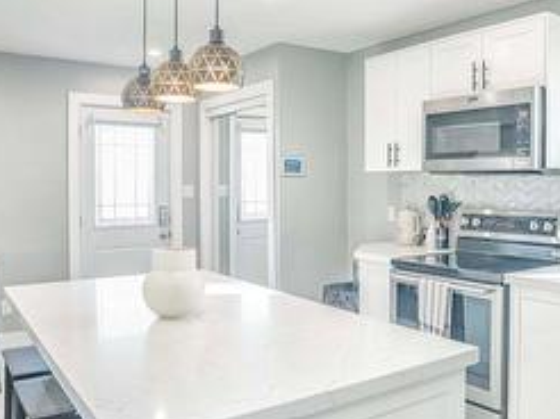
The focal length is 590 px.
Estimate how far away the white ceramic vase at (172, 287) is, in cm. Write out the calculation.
Endpoints: (172, 247), (172, 319)
Actual size ≈ 25.9 cm
Apparent size = 319 − 247 = 72 px
Depth = focal length × actual size ÷ apparent size = 590 × 25.9 ÷ 72 = 212.2 cm
